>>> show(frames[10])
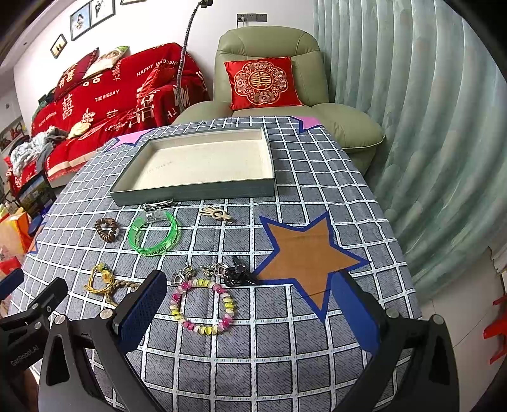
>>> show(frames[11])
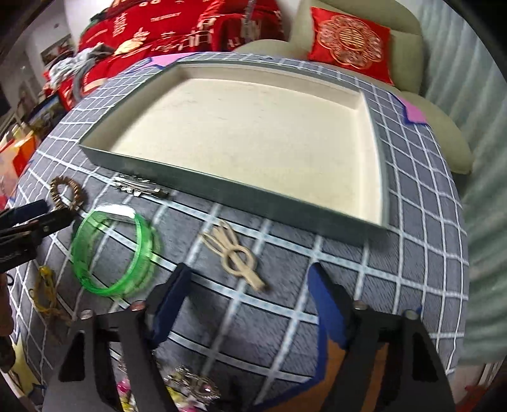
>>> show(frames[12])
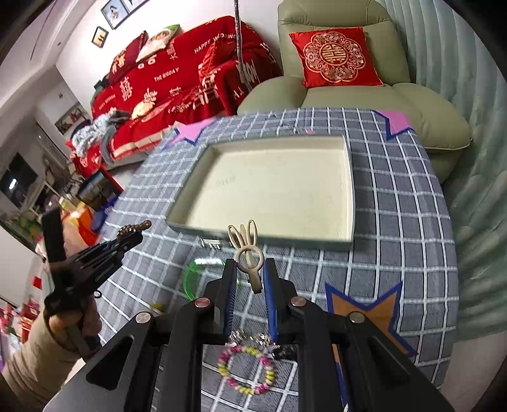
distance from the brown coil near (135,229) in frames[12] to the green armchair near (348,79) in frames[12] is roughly 39.4 in
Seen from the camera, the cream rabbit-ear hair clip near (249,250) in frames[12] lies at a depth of 5.2 in.
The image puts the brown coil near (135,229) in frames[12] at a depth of 10.0 in.
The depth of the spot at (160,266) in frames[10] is 8.9 in.
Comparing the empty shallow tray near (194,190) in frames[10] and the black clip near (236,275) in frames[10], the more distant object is the empty shallow tray.
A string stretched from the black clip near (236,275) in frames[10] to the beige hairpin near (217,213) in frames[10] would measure 4.2 in.
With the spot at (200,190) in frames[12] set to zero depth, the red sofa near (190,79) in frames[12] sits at 35.5 in.
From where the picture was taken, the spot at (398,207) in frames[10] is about 25.8 in away.
